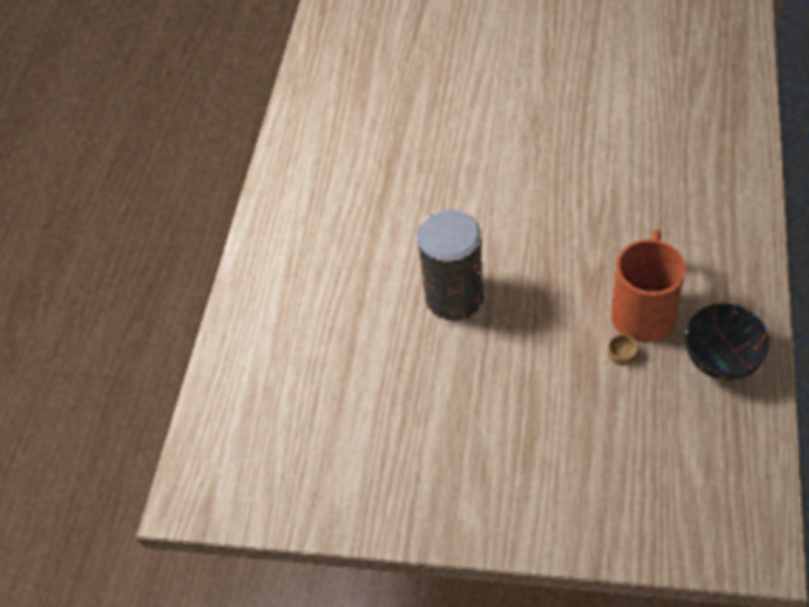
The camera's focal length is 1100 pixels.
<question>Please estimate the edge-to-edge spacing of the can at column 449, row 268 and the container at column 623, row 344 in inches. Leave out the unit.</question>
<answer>5.8</answer>
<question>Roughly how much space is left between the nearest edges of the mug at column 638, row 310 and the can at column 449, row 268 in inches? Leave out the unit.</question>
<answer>5.5</answer>
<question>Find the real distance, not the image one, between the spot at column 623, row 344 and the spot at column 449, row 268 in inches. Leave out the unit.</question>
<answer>8.3</answer>
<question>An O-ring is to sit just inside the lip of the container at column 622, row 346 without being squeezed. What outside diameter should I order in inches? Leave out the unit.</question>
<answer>1.1</answer>
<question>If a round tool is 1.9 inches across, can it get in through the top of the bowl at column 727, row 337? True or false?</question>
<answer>true</answer>
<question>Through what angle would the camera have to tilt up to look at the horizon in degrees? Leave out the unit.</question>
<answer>56</answer>
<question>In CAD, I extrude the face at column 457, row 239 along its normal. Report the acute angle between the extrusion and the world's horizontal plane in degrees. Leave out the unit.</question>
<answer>89</answer>
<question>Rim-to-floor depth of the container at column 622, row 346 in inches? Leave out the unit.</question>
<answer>0.5</answer>
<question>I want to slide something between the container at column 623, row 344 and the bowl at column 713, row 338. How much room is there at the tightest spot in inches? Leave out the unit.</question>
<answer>2.0</answer>
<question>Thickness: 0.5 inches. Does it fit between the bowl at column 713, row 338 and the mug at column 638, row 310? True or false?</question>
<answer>true</answer>
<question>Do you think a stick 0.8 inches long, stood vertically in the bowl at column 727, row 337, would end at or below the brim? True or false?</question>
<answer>true</answer>
